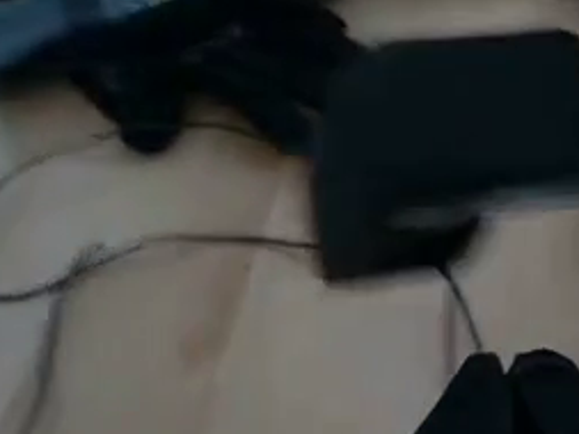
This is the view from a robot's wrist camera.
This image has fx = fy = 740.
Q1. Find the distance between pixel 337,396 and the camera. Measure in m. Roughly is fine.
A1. The camera is 0.28 m from pixel 337,396.

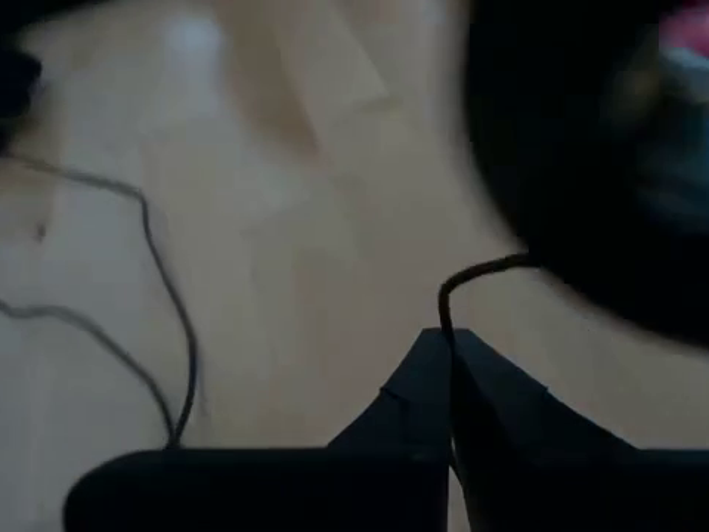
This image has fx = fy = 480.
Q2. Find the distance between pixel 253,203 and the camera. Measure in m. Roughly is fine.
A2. The camera is 0.22 m from pixel 253,203.

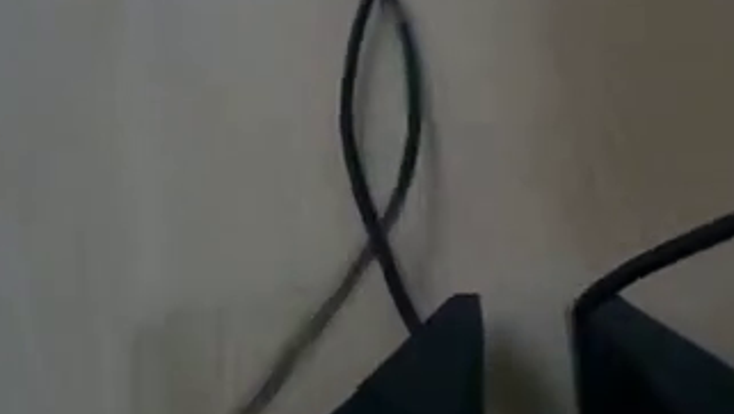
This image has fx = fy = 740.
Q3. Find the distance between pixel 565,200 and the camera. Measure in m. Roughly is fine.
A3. The camera is 0.11 m from pixel 565,200.

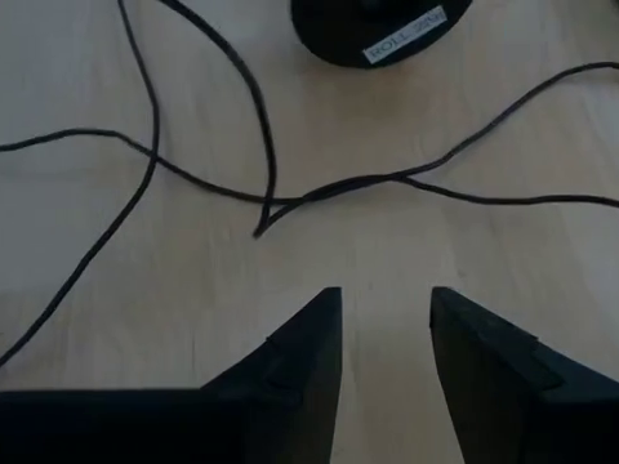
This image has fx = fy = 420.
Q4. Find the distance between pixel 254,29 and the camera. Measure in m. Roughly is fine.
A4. The camera is 0.19 m from pixel 254,29.

